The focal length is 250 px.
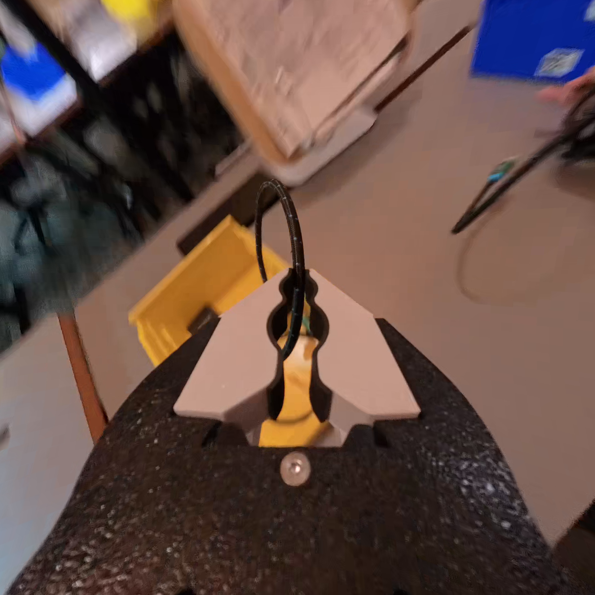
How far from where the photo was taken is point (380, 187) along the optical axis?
45.6 cm

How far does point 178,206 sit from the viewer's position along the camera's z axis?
1728 mm

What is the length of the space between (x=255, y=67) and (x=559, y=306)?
50.4 cm

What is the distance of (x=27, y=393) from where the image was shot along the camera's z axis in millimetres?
478

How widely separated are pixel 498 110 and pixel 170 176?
0.779 metres

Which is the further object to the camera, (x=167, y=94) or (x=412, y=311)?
(x=167, y=94)

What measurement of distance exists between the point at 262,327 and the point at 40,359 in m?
0.659

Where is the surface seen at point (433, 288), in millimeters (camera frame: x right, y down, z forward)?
(199, -13, 367)

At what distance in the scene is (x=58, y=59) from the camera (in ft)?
1.544

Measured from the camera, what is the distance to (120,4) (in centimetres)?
118.6

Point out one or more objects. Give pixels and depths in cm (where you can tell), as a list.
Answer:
- yellow bin (206, 289): 43.2 cm
- looping black cable (294, 238)

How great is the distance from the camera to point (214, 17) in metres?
0.300

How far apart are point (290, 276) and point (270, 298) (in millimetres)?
22

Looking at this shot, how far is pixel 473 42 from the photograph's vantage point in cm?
52.0

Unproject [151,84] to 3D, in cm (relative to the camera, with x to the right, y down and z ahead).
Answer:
(-76.8, -112.2, 131.3)

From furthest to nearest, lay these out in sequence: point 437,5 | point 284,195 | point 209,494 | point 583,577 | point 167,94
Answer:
point 167,94, point 437,5, point 583,577, point 284,195, point 209,494

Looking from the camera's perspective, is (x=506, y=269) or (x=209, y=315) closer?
(x=506, y=269)

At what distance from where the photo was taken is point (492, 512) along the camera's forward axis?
4.7 centimetres
